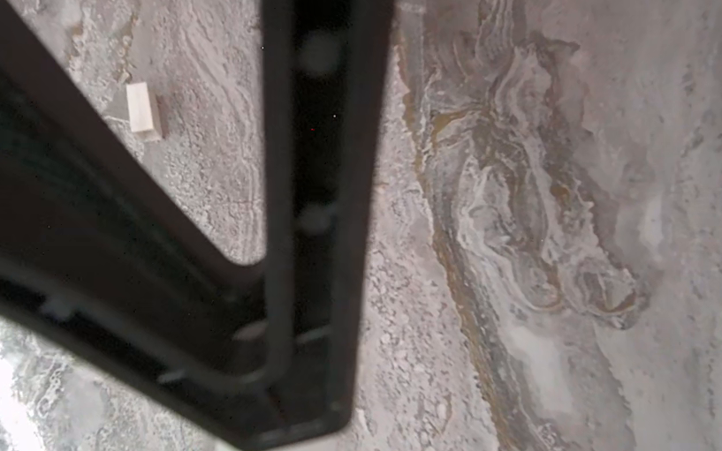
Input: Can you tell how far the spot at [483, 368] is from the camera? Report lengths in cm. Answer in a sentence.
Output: Measured from the camera, the spot at [483, 368] is 22.7 centimeters away.
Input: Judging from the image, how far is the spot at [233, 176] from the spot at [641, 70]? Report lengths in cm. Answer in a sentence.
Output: Between the spot at [233, 176] and the spot at [641, 70], the distance is 15.5 centimeters.
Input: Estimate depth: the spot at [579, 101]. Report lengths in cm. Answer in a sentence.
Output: The spot at [579, 101] appears at a camera distance of 23.9 centimeters.
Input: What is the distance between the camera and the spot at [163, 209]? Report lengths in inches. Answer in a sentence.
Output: The camera is separated from the spot at [163, 209] by 2.7 inches.
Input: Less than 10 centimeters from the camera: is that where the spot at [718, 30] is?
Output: no
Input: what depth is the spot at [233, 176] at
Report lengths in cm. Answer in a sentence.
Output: The spot at [233, 176] has a depth from the camera of 21.8 centimeters.
